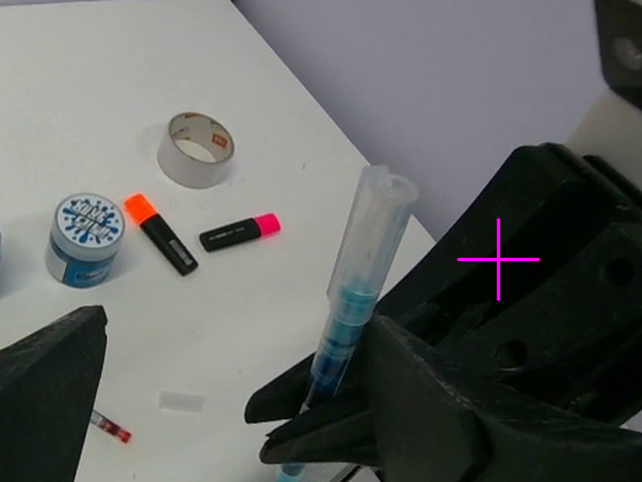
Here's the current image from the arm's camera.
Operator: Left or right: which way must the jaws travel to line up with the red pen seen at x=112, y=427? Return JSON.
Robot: {"value": "left"}
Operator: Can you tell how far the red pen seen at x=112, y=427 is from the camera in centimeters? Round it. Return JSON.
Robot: {"value_cm": 47}
